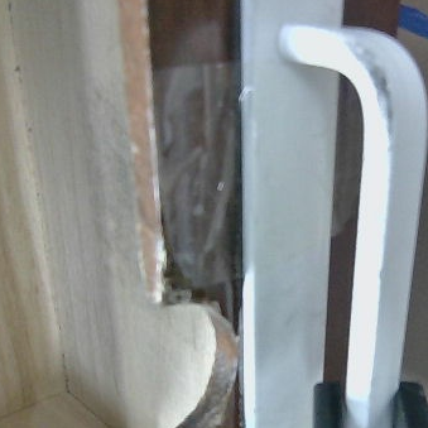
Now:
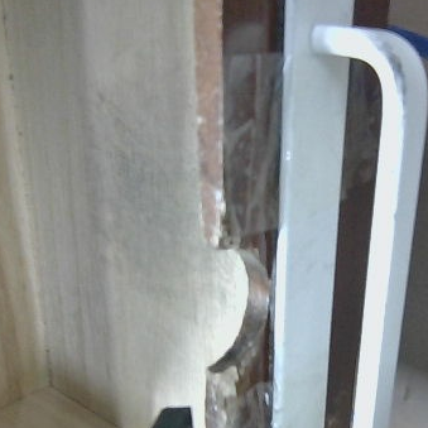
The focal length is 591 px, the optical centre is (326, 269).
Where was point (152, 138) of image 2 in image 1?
hidden
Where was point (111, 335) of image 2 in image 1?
[121, 349]
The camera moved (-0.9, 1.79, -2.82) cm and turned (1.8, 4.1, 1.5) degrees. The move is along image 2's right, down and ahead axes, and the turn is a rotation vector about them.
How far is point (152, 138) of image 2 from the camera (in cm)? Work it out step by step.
Same point in image 1: hidden, so can't triangulate
Depth ≈ 26.1 cm
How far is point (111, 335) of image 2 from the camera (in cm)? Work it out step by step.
Same point in image 1: (121, 349)
Lens distortion: small
Corrected for the turn = (121, 349) rotated by (-1.8, -4.1, -1.5) degrees = (74, 377)
Shift in y = 377 - 335 = 42 px
Pixels from centre = 377 - 269 = 108 px
Depth = (focal length * move down - pixels from centre * move ahead) / shift = (591 * 1.79 - 108 * (-2.82)) / 42 = (1057.89 - (-304.56)) / 42 = 1362.45 / 42 = 32.4 cm
